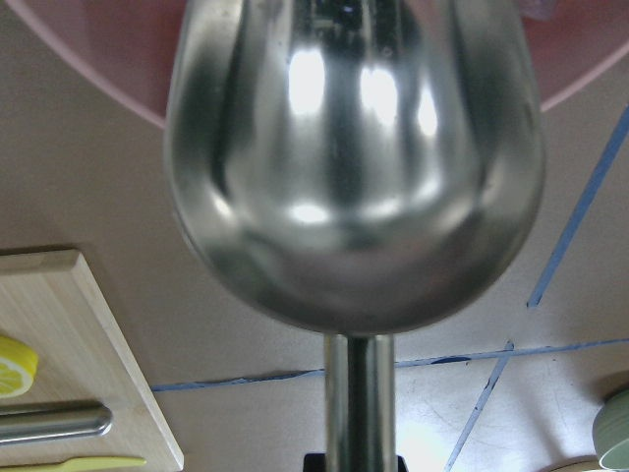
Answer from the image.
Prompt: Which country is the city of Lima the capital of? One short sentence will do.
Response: Lima is the capital of Peru.

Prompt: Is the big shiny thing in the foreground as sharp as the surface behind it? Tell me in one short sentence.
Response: No, the shiny object up close looks blurrier than the tiled surface behind it.

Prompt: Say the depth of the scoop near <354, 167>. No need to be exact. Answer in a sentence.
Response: The depth is 0.10 m.

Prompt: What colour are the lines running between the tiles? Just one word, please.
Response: Blue

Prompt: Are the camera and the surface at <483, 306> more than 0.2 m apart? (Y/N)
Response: Y

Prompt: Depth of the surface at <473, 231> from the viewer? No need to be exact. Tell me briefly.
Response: Around 0.10 m.

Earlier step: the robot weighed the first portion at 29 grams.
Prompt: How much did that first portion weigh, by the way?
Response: 29 grams

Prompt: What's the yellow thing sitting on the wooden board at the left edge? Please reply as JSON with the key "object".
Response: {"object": "cut lemon"}

